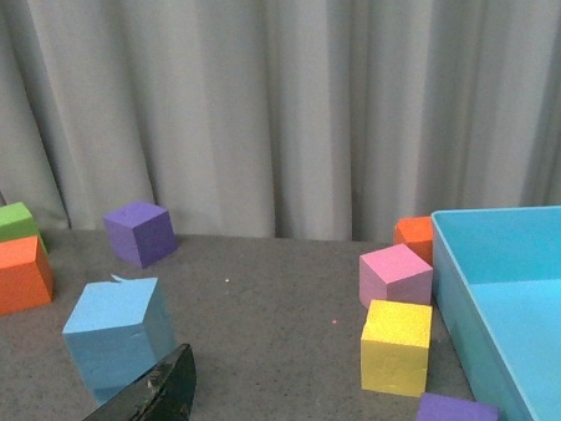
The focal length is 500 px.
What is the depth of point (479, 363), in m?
0.420
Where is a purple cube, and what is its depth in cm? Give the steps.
Position in the image: (141, 233)
Edges: (131, 203), (151, 263)
Apparent span = √((151 - 131)² + (263 - 203)²) = 63 px
Real span ≈ 8.6 cm
Distance = focal length · real span / apparent span = 500 · 8.6 / 63 = 68.3 cm
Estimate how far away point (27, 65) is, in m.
0.625
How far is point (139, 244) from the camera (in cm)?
62.5
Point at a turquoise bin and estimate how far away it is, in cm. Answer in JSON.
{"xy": [539, 287], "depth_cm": 60.1}
